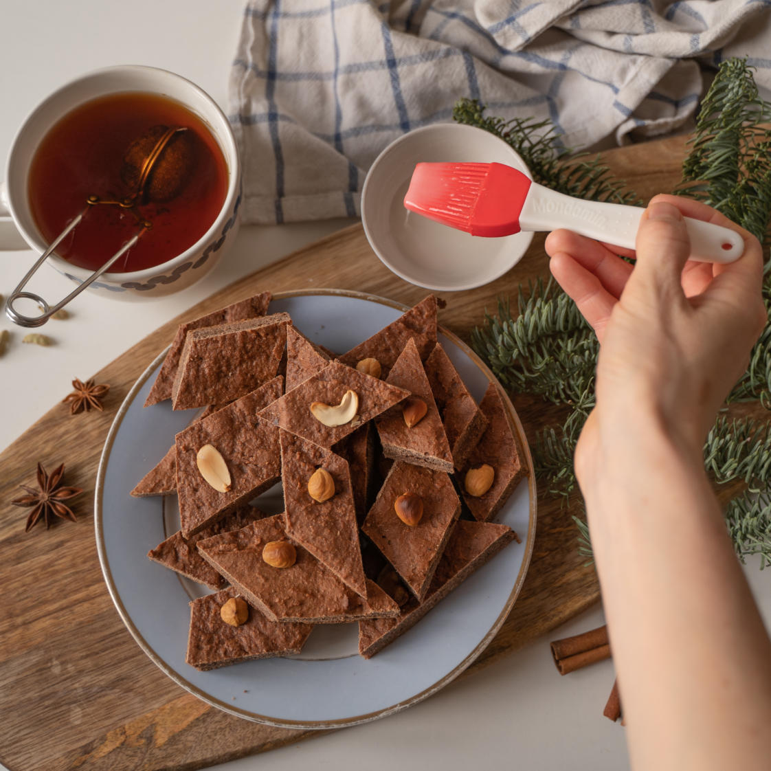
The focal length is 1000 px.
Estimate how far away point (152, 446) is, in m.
0.558
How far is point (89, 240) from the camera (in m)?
0.540
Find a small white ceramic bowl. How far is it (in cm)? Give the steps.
Pixel: (423, 234)
Edges: (416, 130), (454, 290)
Span in the image = sqrt((454 - 416)^2 + (290 - 130)^2) = 164 px
Actual span: about 9.6 cm
Distance from the camera = focal length * actual span / span in the image = 1000 * 9.6 / 164 = 58.5 cm
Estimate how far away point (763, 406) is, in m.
0.567
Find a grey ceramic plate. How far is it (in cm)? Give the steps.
Pixel: (339, 666)
Edges: (101, 462), (477, 654)
Span in the image = sqrt((477 - 101)^2 + (654 - 462)^2) = 422 px
Actual span: about 22.8 cm
Distance from the camera = focal length * actual span / span in the image = 1000 * 22.8 / 422 = 54.0 cm
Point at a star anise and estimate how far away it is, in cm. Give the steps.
Pixel: (47, 498)
Edges: (25, 531), (63, 463)
Span in the image = sqrt((63 - 25)^2 + (531 - 463)^2) = 78 px
Actual span: about 4.4 cm
Distance from the camera = focal length * actual span / span in the image = 1000 * 4.4 / 78 = 56.4 cm
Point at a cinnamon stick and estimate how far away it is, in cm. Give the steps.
Pixel: (580, 650)
Edges: (554, 660), (607, 640)
Span in the image = sqrt((607 - 554)^2 + (660 - 640)^2) = 57 px
Actual span: about 3.3 cm
Distance from the camera = focal length * actual span / span in the image = 1000 * 3.3 / 57 = 57.9 cm
